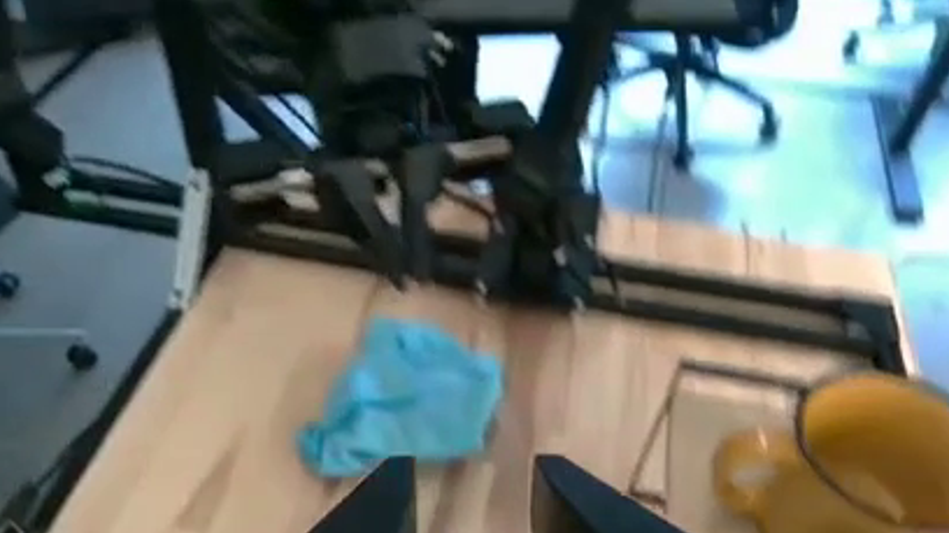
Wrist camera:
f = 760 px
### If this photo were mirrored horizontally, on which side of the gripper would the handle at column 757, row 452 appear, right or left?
left

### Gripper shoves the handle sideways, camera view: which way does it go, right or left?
right

